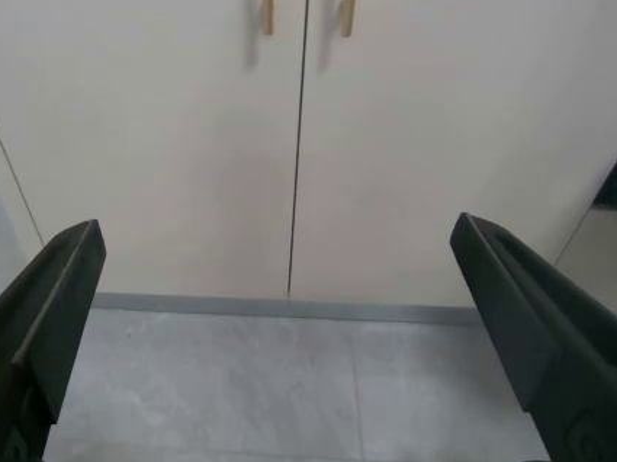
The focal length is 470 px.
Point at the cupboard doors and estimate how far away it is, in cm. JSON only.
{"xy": [145, 147], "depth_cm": 60.4}
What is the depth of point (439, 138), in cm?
57.3
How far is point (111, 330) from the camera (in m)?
0.895
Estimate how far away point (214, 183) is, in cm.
64.0
